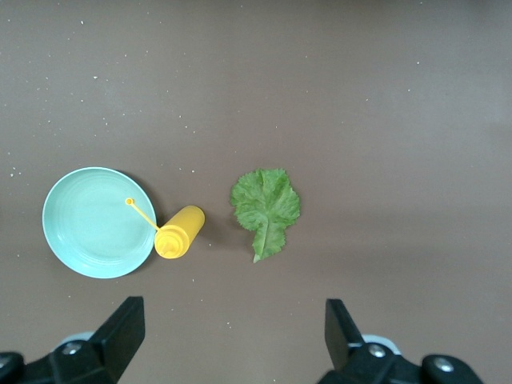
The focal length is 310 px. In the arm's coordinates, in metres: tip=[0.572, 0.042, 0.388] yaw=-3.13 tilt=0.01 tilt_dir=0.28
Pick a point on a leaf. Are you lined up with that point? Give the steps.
Leaf: pixel (266, 202)
Going straight down, the gripper lands at: (252, 201)
Offset right in the image ≈ 0.023 m
Offset up in the image ≈ 0.000 m
Image right, in the arm's axes = (cos(yaw), sin(yaw)) = (cos(-3.13), sin(-3.13)) = (-1.000, -0.012)
Image up, in the arm's axes = (-sin(yaw), cos(yaw)) = (0.012, -1.000)
Move = offset right × image right + offset up × image up = 0.023 × (-1.000, -0.012) + 0.000 × (0.012, -1.000) = (-0.023, 0.000) m
Goal = tip + move = (0.572, 0.042) + (-0.023, 0.000) = (0.549, 0.042) m
Length of the move = √((-0.023)² + 0.000²) = 0.023 m
Lined up (within 0.02 m)? 0.023 ≥ 0.02, so no
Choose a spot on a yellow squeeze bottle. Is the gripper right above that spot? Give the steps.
Yellow squeeze bottle: pixel (177, 235)
Going straight down, the gripper lands at: (252, 201)
Offset right in the image ≈ -0.097 m
Offset up in the image ≈ -0.024 m
Image right, in the arm's axes = (cos(yaw), sin(yaw)) = (cos(-3.13), sin(-3.13)) = (-1.000, -0.012)
Image up, in the arm's axes = (-sin(yaw), cos(yaw)) = (0.012, -1.000)
Move = offset right × image right + offset up × image up = -0.097 × (-1.000, -0.012) + (-0.024) × (0.012, -1.000) = (0.097, 0.025) m
Goal = tip + move = (0.572, 0.042) + (0.097, 0.025) = (0.669, 0.067) m
Length of the move = √(0.097² + 0.025²) = 0.100 m
Lined up (within 0.02 m)? 0.100 ≥ 0.02, so no
